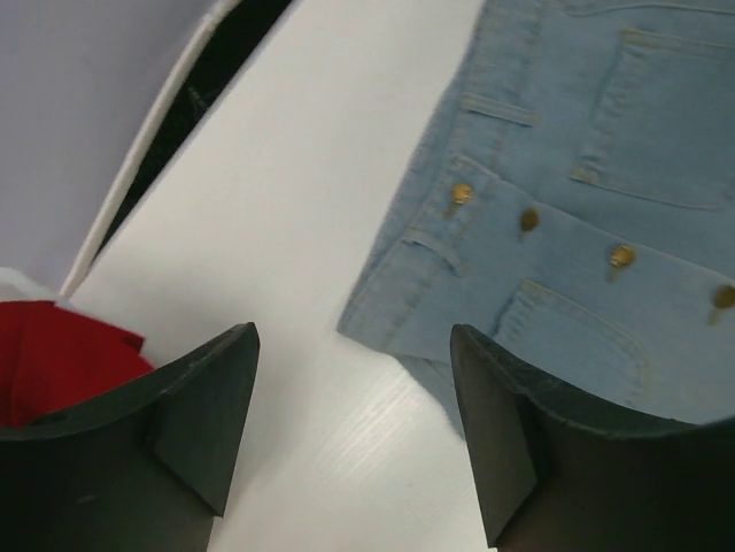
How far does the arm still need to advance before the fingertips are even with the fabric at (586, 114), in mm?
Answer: 251 millimetres
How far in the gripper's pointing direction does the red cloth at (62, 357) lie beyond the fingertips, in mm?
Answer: 89 millimetres
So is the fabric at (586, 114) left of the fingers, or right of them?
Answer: Right
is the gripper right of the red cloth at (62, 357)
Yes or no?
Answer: Yes
